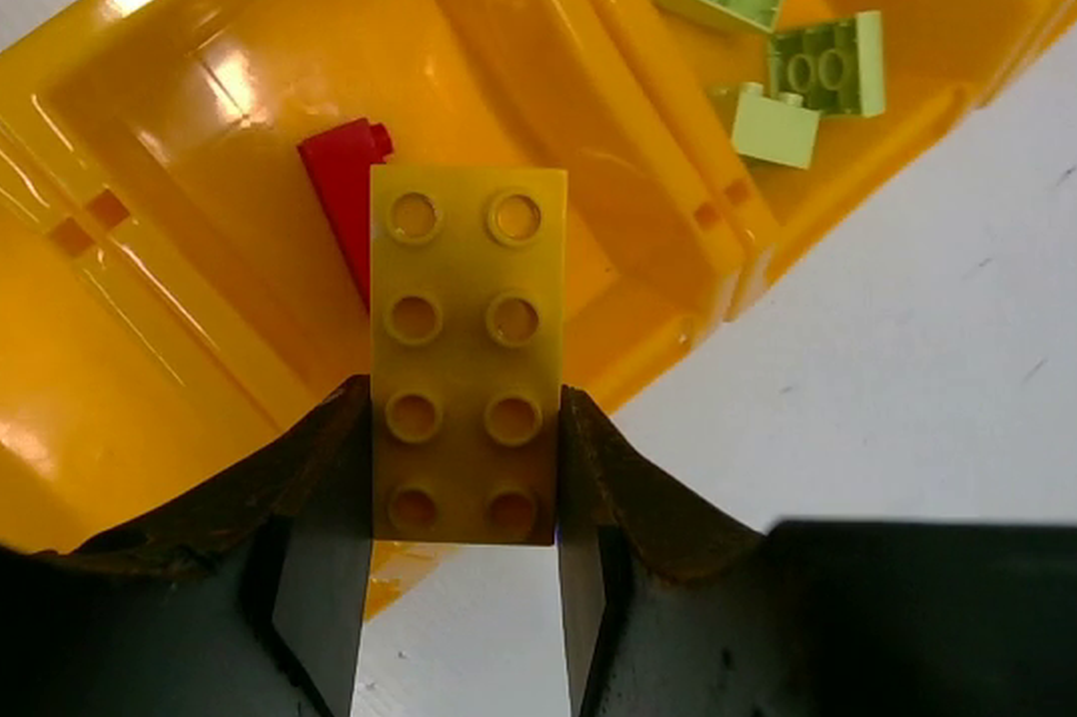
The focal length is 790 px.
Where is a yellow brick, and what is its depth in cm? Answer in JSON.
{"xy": [469, 241], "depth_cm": 12.6}
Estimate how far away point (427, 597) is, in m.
0.291
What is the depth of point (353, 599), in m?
0.116
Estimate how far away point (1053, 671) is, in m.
0.030
